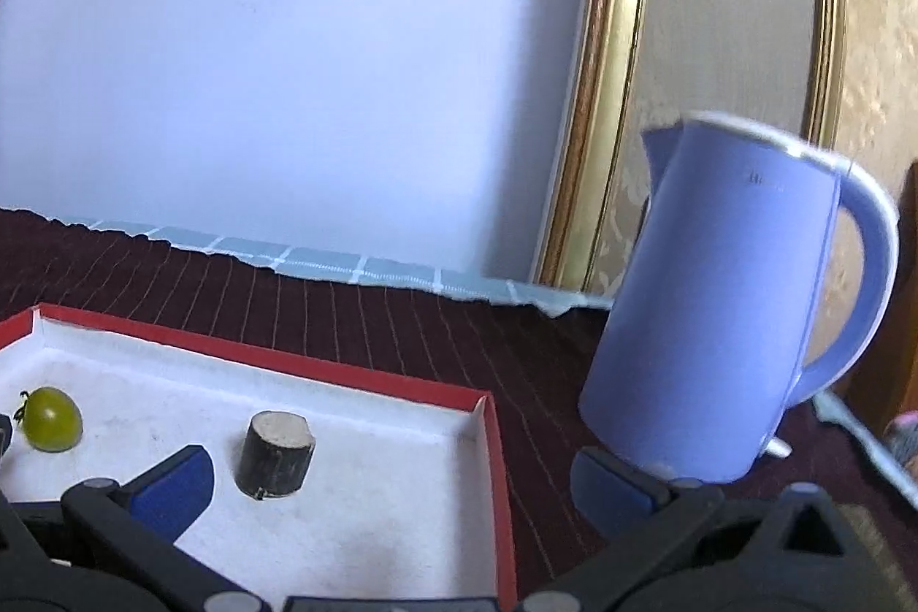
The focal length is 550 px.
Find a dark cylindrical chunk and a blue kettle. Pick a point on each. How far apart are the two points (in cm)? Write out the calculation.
Dark cylindrical chunk: pixel (279, 442), depth ≈ 24.2 cm
Blue kettle: pixel (697, 369), depth ≈ 29.5 cm
Gap in the image plane ≈ 23.9 cm
Depth gap = 29.5 - 24.2 = 5.3 cm
Total distance = √(gap in the image plane² + depth gap²) = √(23.9² + 5.3²) = 24.5 cm
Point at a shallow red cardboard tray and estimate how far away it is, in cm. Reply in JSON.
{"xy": [401, 505], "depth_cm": 26.3}
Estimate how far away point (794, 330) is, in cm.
28.2
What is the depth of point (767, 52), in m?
0.563
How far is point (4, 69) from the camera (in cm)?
88.0
